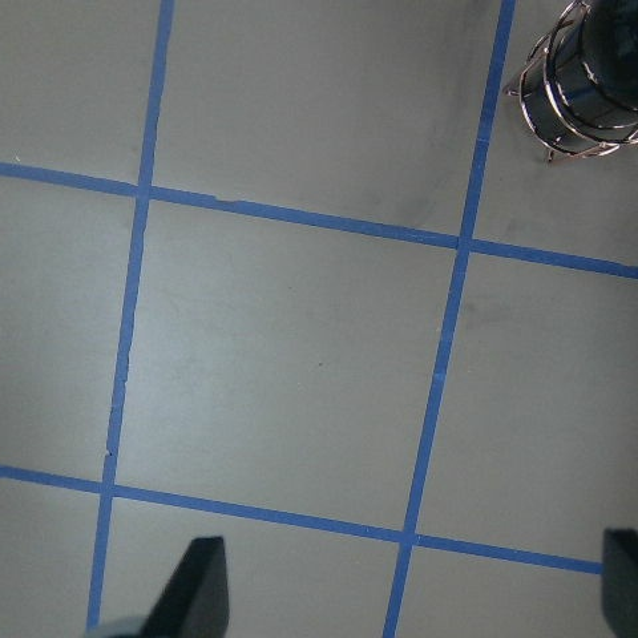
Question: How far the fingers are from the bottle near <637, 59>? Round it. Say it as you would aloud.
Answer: Ten inches

